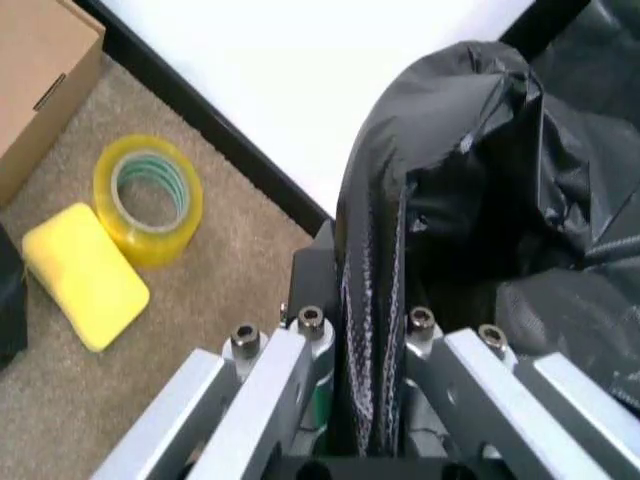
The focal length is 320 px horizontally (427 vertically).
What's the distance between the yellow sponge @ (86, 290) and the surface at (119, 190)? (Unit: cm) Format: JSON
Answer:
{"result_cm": 11.0}
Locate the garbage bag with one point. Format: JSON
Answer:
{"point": [372, 300]}
